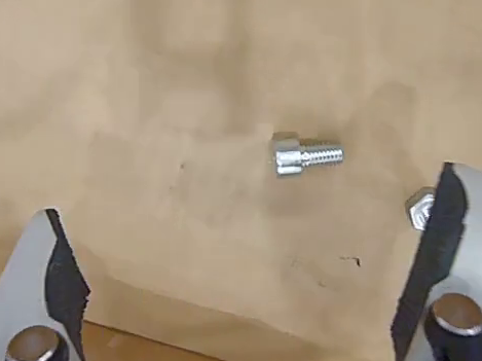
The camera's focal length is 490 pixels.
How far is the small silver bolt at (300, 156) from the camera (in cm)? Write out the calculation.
True size ≈ 2.2 cm
Edge pixels: (272, 156), (343, 156)
Apparent size = 343 - 272 = 71 px
Distance = focal length · true size / apparent size = 490 · 2.2 / 71 = 15.2 cm
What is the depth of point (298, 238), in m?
0.174
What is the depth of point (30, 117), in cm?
15.6
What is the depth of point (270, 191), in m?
0.165
